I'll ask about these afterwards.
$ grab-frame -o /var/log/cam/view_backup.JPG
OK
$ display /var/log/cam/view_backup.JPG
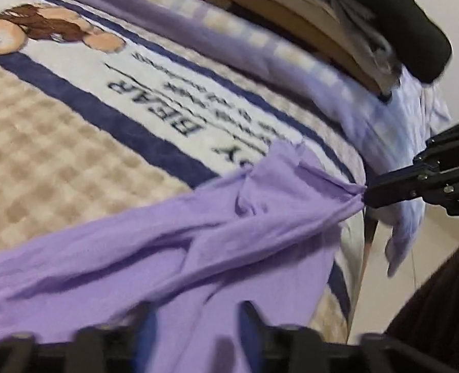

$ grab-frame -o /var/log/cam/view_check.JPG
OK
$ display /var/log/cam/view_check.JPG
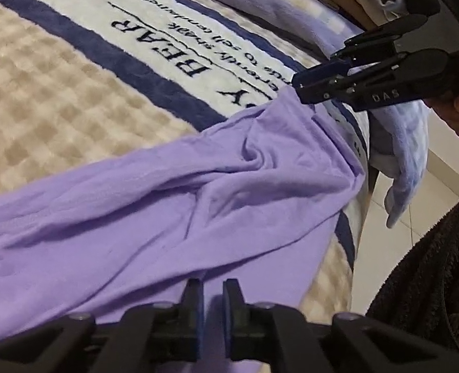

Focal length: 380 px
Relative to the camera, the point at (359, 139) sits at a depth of 40.7cm.
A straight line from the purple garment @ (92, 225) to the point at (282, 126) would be 17.2cm long.
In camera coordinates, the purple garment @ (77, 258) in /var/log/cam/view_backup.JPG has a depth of 17.2cm.
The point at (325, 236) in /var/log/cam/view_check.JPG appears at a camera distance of 24.4cm.
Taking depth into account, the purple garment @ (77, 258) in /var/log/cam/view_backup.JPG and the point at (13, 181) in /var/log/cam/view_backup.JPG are 7.2cm apart.
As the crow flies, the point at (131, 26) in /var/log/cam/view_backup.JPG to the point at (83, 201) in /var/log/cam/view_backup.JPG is 36.3cm.
